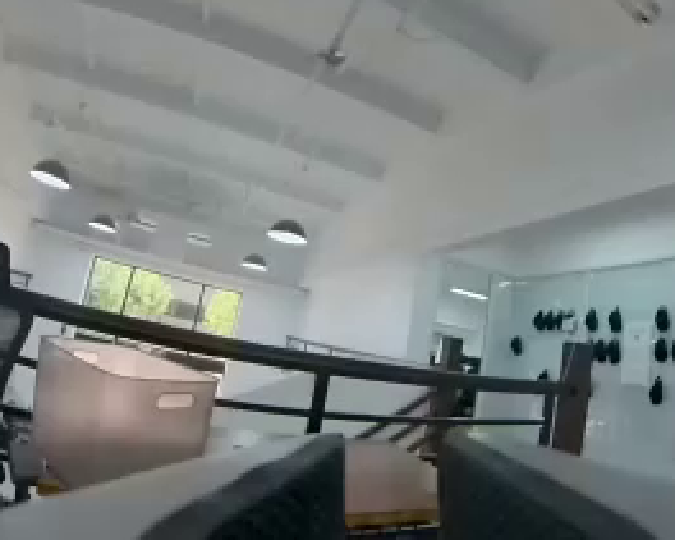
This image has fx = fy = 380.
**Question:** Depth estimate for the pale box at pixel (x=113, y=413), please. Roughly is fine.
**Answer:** approx. 57 centimetres

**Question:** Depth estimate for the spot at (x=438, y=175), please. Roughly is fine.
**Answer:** approx. 418 centimetres

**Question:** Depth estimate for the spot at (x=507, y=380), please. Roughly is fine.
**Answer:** approx. 188 centimetres

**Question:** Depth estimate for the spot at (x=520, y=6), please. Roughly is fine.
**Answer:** approx. 234 centimetres

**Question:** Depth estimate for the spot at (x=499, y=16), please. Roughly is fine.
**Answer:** approx. 251 centimetres

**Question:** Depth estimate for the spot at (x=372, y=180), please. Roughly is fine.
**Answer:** approx. 574 centimetres

